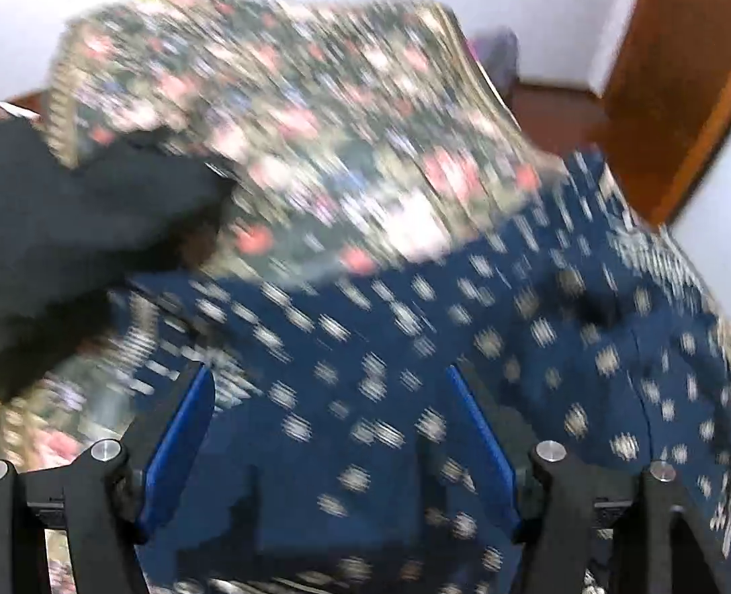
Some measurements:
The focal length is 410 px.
What's the camera depth reading for the point at column 0, row 244? In cm, please. Digits only. 23.1
For this image, determine the depth of the point at column 64, row 381. In cm, please. Digits only. 27.5
Which of the point at column 123, row 555 and the point at column 584, row 2 is the camera farther from? point at column 584, row 2
